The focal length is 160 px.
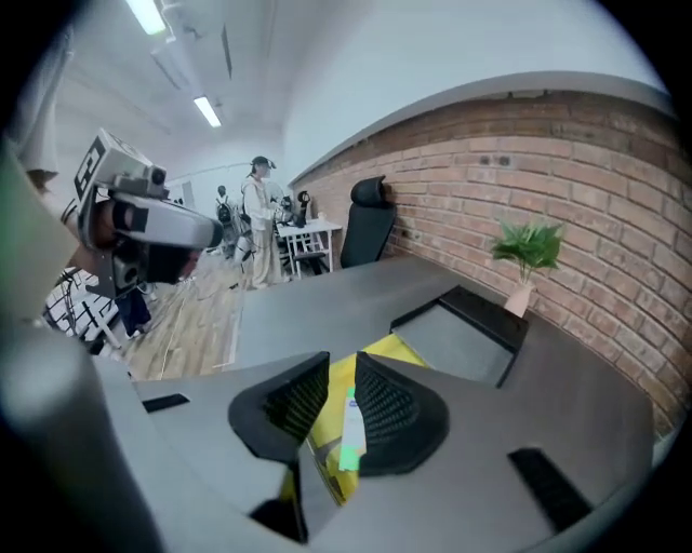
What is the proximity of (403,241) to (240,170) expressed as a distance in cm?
433.1

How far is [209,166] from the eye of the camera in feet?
9.10

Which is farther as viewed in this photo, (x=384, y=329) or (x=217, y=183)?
(x=217, y=183)

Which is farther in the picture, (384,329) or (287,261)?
(287,261)

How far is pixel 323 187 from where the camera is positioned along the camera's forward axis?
6.004 ft

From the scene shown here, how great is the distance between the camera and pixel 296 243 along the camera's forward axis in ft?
5.32

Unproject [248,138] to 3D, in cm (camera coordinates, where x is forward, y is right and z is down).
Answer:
(287.5, -237.4, -323.1)

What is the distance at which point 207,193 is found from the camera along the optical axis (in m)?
3.00

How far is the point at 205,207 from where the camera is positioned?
10.207 ft

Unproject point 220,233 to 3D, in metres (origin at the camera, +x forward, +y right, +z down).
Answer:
(0.112, -0.104, -0.033)

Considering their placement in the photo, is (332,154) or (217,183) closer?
(332,154)

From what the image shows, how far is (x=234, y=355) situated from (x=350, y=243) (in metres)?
1.37

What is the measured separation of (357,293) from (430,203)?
0.54 m

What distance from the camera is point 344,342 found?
0.35 m

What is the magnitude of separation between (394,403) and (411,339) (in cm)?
23.8

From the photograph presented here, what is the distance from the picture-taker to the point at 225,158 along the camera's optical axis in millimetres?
2860

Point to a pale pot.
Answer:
[519, 299]

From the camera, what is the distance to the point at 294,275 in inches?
87.90
